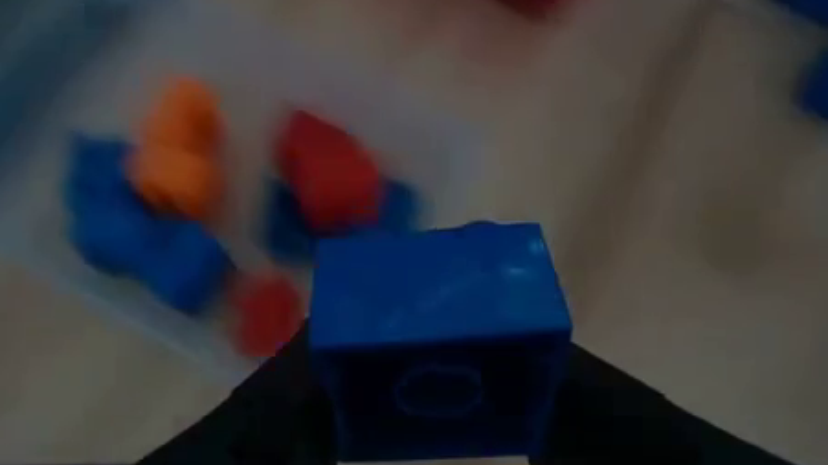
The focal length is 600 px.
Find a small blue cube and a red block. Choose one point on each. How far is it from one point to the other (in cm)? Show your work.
Small blue cube: pixel (437, 317), depth ≈ 7.2 cm
Red block: pixel (331, 173), depth ≈ 23.2 cm
Difference across the image ≈ 4.6 cm
Depth difference = 23.2 - 7.2 = 16.0 cm
Straight-line distance = √(difference across the image² + depth difference²) = √(4.6² + 16.0²) = 16.6 cm
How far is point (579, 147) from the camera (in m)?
0.303
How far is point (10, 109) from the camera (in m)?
0.249
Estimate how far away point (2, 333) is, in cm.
26.0
